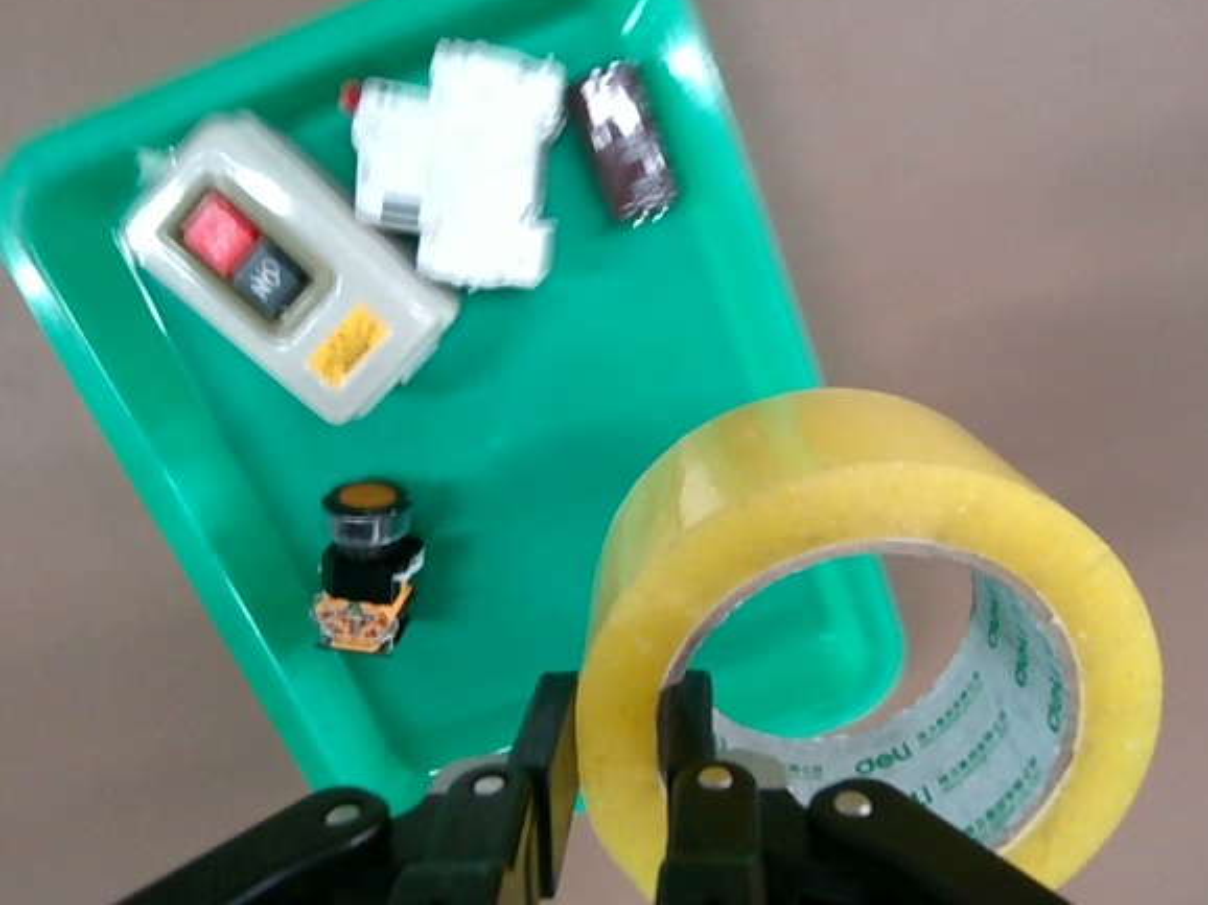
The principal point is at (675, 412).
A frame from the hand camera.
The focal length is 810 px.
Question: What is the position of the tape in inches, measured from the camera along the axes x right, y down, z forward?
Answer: (2.9, 2.7, 6.6)

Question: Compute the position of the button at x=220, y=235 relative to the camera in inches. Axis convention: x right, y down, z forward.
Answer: (-5.9, -2.3, 10.4)

